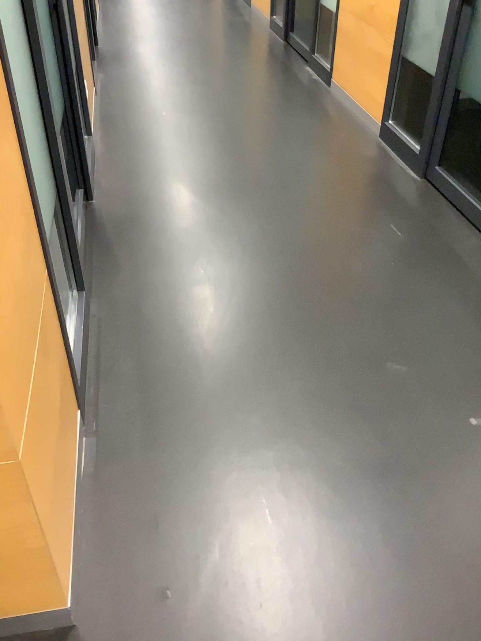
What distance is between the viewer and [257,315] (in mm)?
2249

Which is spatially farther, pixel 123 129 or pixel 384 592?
pixel 123 129

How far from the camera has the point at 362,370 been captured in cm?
200

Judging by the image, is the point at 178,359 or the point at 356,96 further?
the point at 356,96

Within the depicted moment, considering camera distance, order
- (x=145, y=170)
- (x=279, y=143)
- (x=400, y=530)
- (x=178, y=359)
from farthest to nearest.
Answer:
(x=279, y=143)
(x=145, y=170)
(x=178, y=359)
(x=400, y=530)

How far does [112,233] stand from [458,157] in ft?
7.05

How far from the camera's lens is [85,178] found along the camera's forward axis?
10.5 ft

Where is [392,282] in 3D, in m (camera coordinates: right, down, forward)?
(0.64, -0.16, 2.43)

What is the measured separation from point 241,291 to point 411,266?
0.77m

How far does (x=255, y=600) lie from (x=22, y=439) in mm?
714

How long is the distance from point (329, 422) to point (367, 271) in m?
0.90

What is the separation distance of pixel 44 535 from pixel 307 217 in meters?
2.08

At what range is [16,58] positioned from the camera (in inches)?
59.6

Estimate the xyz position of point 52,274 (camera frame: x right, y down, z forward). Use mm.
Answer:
(-485, -118, 1507)

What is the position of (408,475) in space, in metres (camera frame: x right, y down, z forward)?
(0.48, 0.44, 1.66)

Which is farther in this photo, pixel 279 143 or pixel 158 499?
pixel 279 143

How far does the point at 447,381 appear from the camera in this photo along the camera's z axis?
196cm

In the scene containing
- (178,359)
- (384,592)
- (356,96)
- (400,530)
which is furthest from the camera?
(356,96)

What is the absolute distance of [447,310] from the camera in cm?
228

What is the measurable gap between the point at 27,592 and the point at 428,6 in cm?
308

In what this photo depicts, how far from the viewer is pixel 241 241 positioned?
2.68m

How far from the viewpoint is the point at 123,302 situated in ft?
7.56

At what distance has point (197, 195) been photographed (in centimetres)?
304
